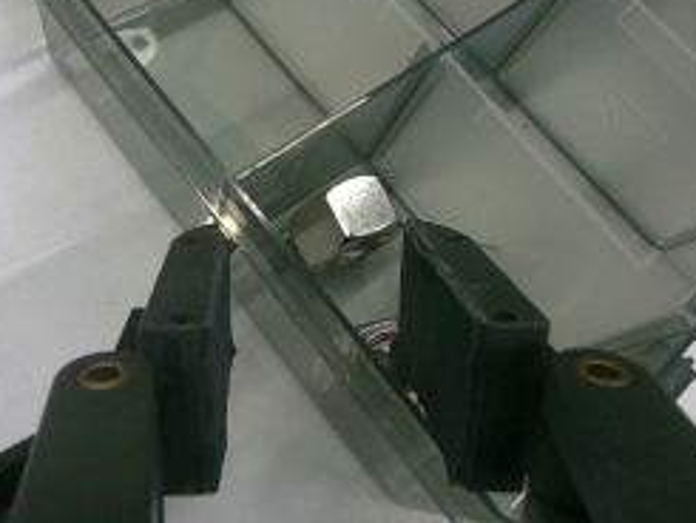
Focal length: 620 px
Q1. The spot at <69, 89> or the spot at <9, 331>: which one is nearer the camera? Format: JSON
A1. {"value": "spot at <9, 331>"}

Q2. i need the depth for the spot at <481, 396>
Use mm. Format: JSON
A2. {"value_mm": 70}

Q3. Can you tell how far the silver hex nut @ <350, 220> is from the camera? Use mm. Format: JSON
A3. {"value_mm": 110}

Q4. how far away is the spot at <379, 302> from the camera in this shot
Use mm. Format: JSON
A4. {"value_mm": 137}

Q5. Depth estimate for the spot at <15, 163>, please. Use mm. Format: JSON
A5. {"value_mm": 124}

